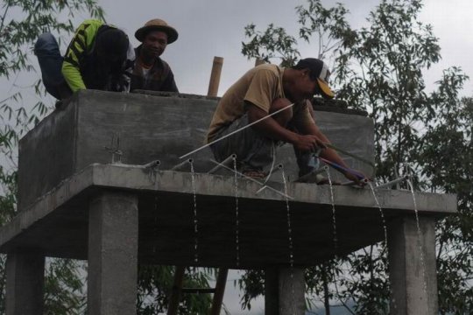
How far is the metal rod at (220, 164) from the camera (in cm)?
1281.2
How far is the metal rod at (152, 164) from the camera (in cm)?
1248.4
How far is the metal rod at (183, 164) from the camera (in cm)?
1294.5
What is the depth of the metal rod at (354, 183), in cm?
1327.7
